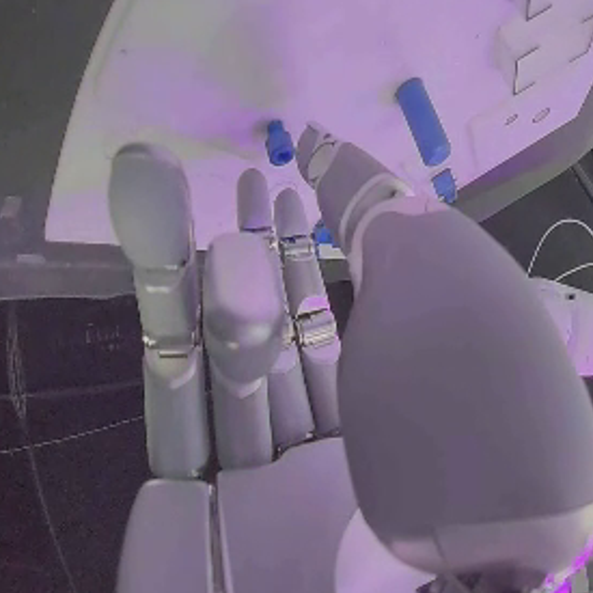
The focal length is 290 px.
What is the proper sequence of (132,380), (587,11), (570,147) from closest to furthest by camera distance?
(587,11) → (570,147) → (132,380)

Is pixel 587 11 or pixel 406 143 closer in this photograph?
pixel 587 11

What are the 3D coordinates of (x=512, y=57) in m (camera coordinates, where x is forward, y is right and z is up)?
(0.111, 0.119, 0.111)

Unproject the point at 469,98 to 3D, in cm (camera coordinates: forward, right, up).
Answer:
(16.1, 11.9, 11.5)

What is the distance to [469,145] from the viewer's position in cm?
22.6

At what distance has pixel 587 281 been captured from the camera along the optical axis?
49.3 centimetres

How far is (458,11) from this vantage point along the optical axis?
0.321ft

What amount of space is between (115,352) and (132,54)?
702 mm

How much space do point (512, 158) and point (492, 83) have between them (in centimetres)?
23.6

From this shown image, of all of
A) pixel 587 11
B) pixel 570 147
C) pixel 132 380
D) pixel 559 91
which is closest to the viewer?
pixel 587 11

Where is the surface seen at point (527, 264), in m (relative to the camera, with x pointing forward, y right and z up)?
(0.583, 0.586, 0.057)

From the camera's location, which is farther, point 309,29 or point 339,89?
point 339,89

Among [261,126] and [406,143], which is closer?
[261,126]

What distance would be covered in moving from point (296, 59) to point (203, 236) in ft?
0.467

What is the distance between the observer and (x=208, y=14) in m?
0.080

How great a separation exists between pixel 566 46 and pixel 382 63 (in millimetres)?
126

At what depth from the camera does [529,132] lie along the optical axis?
0.234 m

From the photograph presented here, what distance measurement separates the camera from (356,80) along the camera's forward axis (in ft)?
0.419

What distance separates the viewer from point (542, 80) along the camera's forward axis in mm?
148

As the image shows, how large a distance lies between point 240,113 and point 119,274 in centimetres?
20.5

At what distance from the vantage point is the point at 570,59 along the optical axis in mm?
105

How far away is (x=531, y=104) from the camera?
177 millimetres

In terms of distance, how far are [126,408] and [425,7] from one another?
2.532 ft
